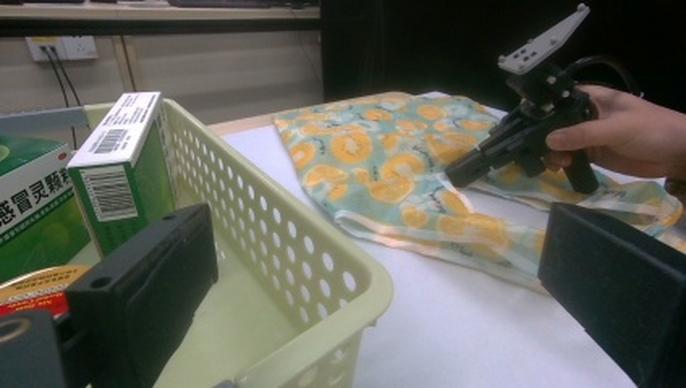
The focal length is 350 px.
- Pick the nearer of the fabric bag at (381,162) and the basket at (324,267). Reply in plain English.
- Closer: the basket
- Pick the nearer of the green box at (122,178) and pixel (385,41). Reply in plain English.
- Closer: the green box at (122,178)
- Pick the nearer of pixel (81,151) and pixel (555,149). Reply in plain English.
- Closer: pixel (81,151)
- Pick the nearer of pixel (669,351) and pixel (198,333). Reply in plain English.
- Closer: pixel (669,351)
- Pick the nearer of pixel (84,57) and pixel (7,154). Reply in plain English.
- Closer: pixel (7,154)
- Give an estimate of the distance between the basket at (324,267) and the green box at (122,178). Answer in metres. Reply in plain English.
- They're about 0.115 m apart.
